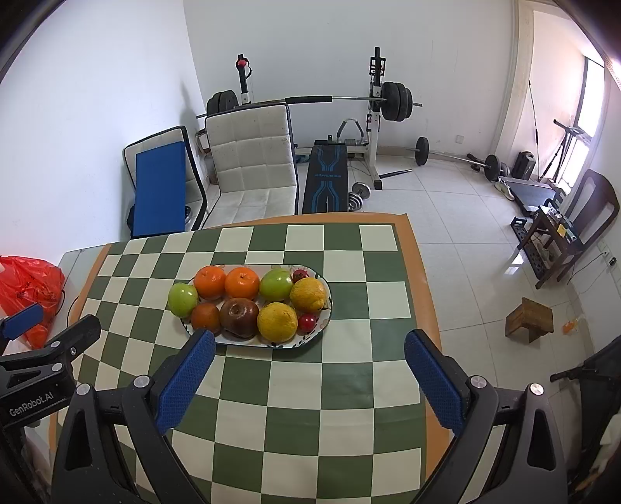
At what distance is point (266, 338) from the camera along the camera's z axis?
34.2cm

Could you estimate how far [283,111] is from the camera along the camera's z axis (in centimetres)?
86.5

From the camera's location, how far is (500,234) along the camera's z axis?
1.44 m

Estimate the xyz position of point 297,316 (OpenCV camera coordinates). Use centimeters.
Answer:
(-1.7, 8.5, 37.2)

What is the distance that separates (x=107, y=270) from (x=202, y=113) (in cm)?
186.3

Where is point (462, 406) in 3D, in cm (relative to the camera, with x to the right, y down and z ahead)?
(5.2, 4.9, 5.8)

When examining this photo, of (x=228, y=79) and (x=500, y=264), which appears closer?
(x=500, y=264)

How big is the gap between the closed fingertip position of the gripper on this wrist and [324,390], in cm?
25.3

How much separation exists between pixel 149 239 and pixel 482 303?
1.60 meters

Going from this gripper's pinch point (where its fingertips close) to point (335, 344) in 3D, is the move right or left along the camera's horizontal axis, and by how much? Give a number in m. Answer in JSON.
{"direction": "right", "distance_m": 0.041}

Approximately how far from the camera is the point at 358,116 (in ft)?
5.86

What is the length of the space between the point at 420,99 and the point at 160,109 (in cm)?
211.6

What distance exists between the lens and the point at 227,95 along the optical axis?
134.8cm

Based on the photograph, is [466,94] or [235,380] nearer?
[235,380]

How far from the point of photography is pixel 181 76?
1244 mm

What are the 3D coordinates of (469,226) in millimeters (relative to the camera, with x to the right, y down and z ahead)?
(1214, -274, 1498)

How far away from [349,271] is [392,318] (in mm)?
122

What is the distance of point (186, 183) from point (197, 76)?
1.34m

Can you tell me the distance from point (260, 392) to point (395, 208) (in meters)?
1.60

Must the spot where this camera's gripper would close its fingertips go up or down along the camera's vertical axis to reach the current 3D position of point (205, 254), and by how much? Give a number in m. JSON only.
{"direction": "up", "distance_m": 0.056}

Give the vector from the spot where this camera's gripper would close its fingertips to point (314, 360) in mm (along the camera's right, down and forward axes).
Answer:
(9, 117, 228)

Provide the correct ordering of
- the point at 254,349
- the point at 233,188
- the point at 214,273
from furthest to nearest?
the point at 233,188
the point at 214,273
the point at 254,349

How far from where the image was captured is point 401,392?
0.31 m

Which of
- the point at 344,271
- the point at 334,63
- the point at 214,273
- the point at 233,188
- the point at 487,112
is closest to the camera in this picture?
the point at 214,273

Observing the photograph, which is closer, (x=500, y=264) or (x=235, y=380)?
(x=235, y=380)

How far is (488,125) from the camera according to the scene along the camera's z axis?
165.8cm

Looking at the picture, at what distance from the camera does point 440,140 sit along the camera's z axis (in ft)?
6.33
